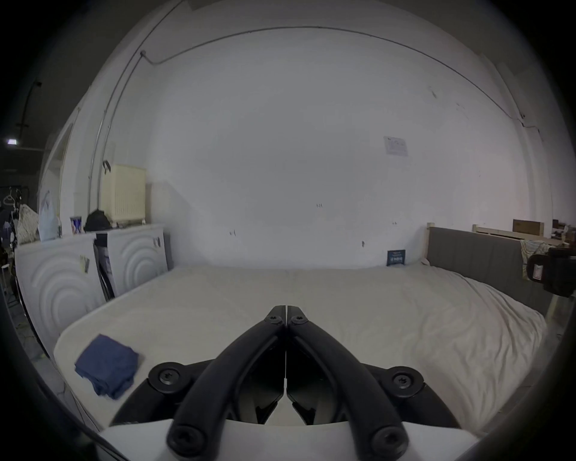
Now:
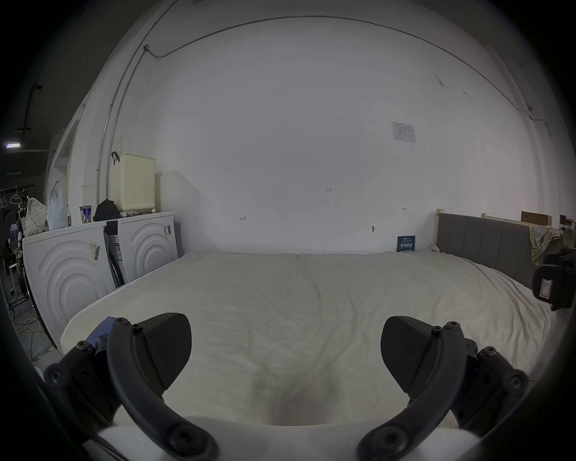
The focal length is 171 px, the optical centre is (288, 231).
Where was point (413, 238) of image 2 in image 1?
[403, 252]
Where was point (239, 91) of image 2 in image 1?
[232, 102]
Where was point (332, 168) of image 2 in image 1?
[322, 183]
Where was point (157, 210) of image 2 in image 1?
[148, 221]
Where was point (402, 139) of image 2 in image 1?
[393, 153]
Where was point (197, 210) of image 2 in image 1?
[187, 223]
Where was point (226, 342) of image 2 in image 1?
hidden
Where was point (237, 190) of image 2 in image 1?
[227, 203]
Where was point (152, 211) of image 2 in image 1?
[142, 222]
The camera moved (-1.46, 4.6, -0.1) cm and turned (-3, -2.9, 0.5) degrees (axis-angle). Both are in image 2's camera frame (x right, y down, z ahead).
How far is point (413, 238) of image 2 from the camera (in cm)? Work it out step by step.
Same point in image 1: (403, 252)
Lens distortion: too large to triangulate
Depth ≈ 114.2 cm
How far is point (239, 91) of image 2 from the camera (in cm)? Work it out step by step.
Same point in image 1: (232, 102)
Lens distortion: too large to triangulate
Depth ≈ 111.0 cm
